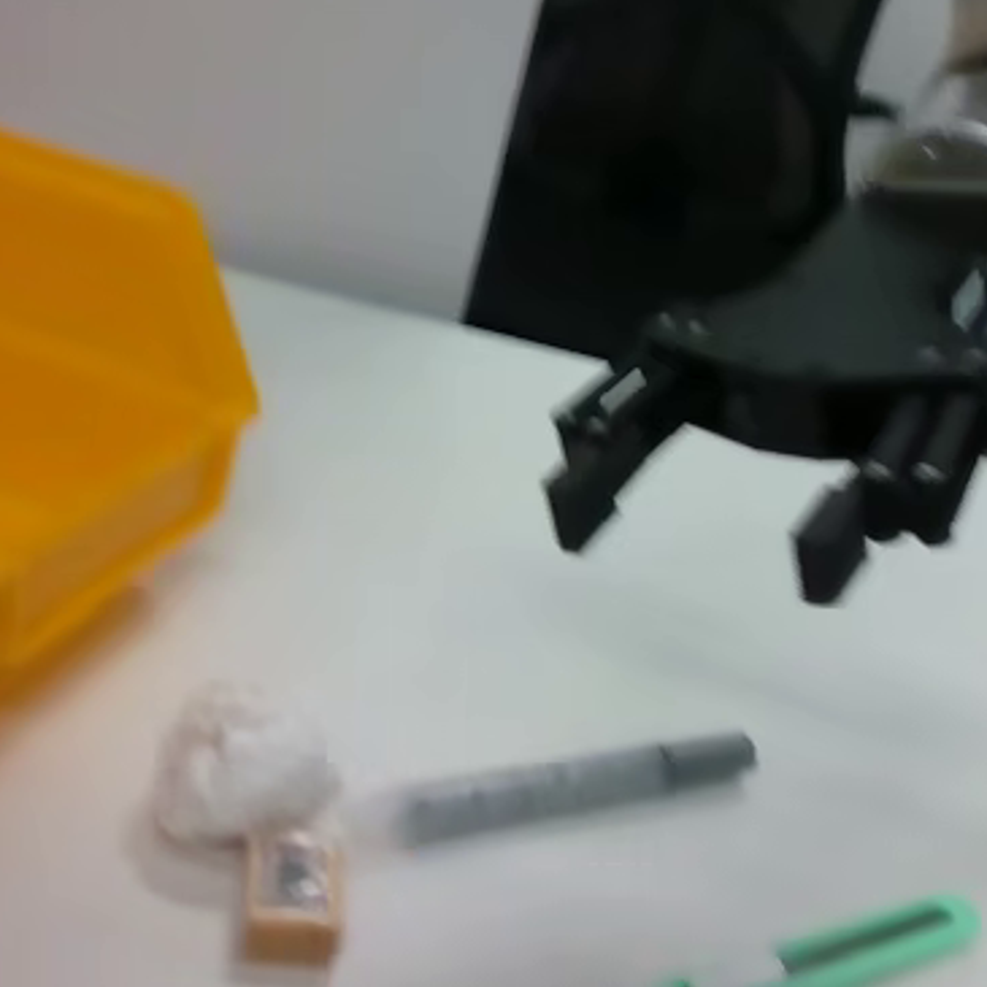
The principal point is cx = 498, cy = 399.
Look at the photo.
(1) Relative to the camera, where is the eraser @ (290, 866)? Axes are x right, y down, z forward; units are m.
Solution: (-0.055, 0.126, 0.445)
